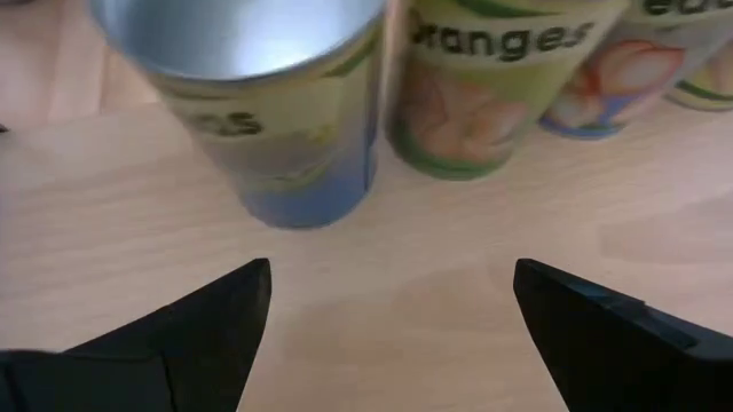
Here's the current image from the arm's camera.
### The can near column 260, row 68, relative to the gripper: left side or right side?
left

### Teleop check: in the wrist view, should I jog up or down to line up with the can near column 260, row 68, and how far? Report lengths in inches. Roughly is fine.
up: 2

